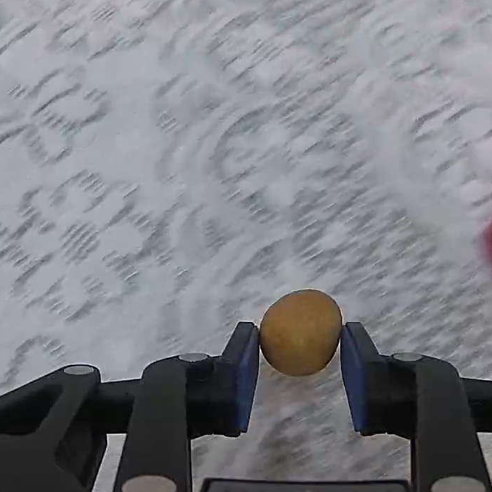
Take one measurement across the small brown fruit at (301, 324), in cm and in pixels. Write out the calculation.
Physical span ≈ 2.7 cm
Edge pixels: (287, 375), (312, 289)
Span in pixels = √((312 - 287)² + (375 - 289)²) = 90 px
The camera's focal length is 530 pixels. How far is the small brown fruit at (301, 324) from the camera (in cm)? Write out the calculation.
Distance from the camera = focal length · physical span / span in pixels = 530 · 2.7 / 90 = 15.9 cm
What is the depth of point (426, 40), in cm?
31.3
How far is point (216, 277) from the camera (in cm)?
21.5
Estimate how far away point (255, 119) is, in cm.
25.7
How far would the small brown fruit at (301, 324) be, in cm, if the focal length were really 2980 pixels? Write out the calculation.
Distance from the camera = focal length · physical span / span in pixels = 2980 · 2.7 / 90 = 89.4 cm
